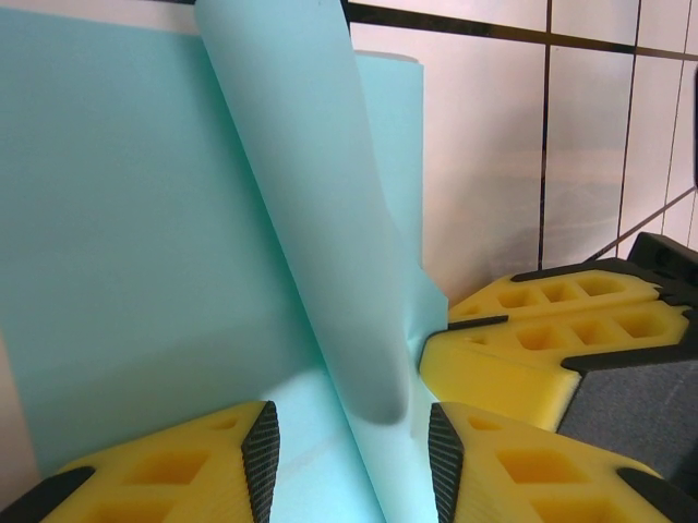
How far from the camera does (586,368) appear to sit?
9.4 centimetres

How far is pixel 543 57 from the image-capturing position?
0.505ft

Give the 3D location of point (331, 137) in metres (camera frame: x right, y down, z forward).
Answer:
(-0.003, -0.023, 0.079)

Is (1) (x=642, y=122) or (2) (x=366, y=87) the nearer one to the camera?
(2) (x=366, y=87)

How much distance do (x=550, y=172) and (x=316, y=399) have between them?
131mm

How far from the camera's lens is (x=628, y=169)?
9.39 inches

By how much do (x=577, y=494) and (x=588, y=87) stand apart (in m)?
0.182

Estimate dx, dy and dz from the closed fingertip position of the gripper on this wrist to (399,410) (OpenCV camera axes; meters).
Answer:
(0.012, 0.003, 0.015)

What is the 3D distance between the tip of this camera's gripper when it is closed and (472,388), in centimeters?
3.5

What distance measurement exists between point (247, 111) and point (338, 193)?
0.022 meters

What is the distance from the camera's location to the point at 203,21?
68 millimetres

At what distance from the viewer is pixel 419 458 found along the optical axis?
0.121 metres

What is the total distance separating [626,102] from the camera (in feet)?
0.722

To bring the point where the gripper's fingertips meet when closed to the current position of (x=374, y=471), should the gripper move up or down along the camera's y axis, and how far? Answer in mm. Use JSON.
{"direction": "down", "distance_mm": 22}

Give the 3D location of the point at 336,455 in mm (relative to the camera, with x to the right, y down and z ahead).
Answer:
(-3, 51, 114)

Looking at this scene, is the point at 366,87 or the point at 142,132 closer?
the point at 142,132

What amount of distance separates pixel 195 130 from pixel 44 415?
0.052 m

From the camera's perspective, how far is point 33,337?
6.4 centimetres

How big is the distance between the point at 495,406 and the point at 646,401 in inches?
1.26

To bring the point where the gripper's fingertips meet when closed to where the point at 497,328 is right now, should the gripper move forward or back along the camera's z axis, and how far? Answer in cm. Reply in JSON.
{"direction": "forward", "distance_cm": 2.3}

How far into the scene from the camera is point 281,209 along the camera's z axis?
8.2 centimetres

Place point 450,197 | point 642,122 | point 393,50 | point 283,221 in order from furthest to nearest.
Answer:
1. point 642,122
2. point 450,197
3. point 393,50
4. point 283,221

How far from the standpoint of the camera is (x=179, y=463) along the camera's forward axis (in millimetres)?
70

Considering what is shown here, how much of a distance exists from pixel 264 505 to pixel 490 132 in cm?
12.2

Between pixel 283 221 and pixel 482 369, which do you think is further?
pixel 482 369

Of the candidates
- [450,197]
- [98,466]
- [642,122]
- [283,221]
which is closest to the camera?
[98,466]

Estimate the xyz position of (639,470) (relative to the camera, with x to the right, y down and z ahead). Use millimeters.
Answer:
(42, 30, 62)
